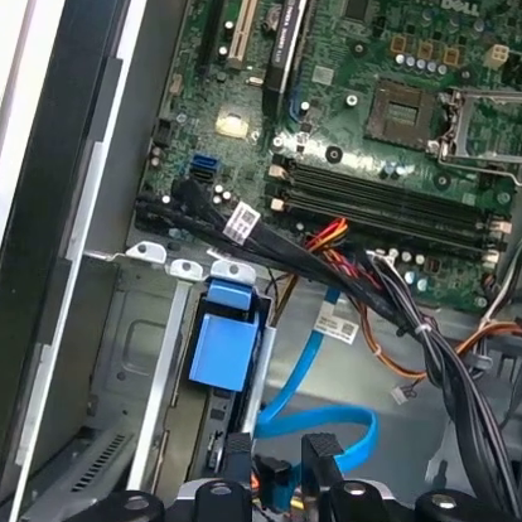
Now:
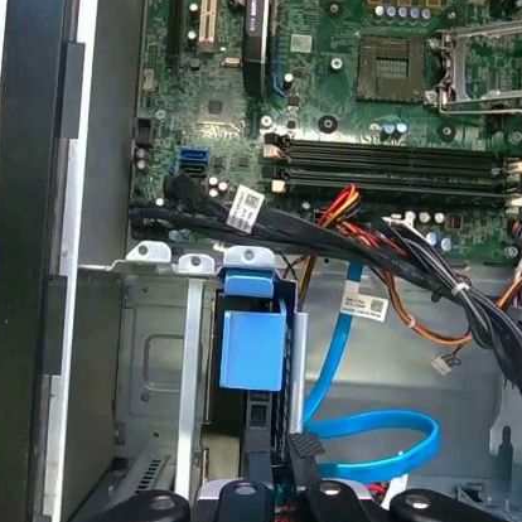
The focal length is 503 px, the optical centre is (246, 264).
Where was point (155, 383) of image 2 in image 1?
[132, 365]
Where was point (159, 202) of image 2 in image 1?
[165, 199]
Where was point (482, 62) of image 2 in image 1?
[486, 122]
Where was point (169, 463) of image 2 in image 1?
[132, 440]
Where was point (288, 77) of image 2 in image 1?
[304, 105]
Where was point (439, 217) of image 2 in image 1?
[420, 259]
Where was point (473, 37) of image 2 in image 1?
[481, 98]
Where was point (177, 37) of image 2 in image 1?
[209, 49]
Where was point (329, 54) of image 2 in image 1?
[347, 90]
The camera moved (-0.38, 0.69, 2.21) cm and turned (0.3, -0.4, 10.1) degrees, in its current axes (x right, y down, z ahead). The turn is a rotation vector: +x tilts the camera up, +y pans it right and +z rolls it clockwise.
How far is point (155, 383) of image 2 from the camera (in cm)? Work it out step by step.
In image 1: (132, 365)
Lens distortion: small
Corrected for the turn = (132, 365) rotated by (-0.3, 0.4, -10.1) degrees = (155, 386)
Parallax in y = 386 - 383 = 3 px, too small to triangulate
Depth ≈ 32.3 cm
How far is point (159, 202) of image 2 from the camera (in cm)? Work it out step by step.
In image 1: (165, 199)
Lens distortion: small
Corrected for the turn = (165, 199) rotated by (-0.3, 0.4, -10.1) degrees = (159, 217)
Parallax in y = 217 - 202 = 15 px
Pixels from centre = 217 - 264 = -47 px
Depth = (focal length × move down - pixels from centre × move ahead) / parallax = (503 × 0.69 - (-47) × 2.21) / 15 = (347.07 - (-103.87)) / 15 = 450.94 / 15 = 30.1 cm
